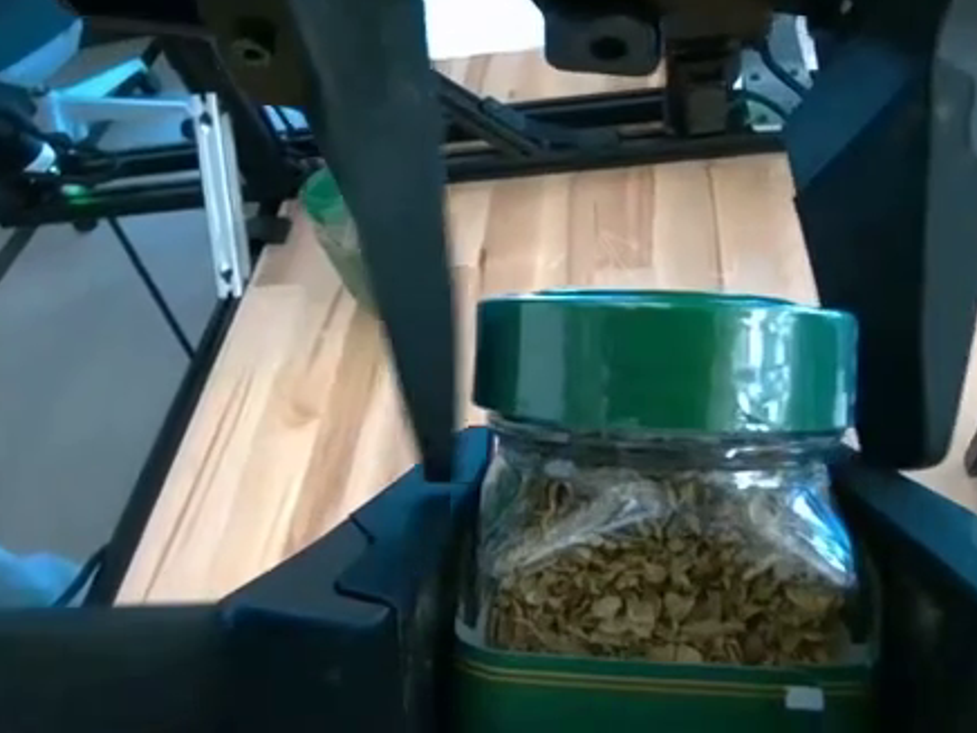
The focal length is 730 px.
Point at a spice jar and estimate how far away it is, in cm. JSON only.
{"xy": [664, 545], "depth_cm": 6.9}
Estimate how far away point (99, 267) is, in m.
1.811
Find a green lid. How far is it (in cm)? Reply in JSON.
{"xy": [599, 359], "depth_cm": 7.1}
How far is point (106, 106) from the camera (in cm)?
205.7
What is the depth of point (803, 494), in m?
0.073
